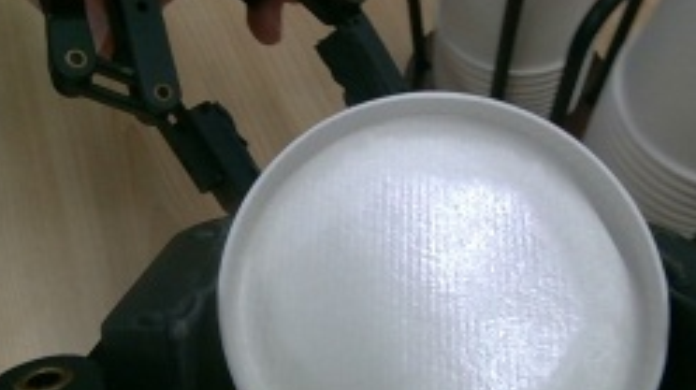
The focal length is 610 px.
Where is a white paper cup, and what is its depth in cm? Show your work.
Pixel: (444, 287)
Edges: (237, 381), (648, 239)
Size in pixels = sqrt((648 - 237)**2 + (381 - 239)**2) = 435 px
Physical size ~ 5.5 cm
Depth = focal length * physical size / size in pixels = 610 * 5.5 / 435 = 7.7 cm
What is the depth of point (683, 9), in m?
0.161
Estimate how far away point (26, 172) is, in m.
0.337
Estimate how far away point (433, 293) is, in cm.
7.9
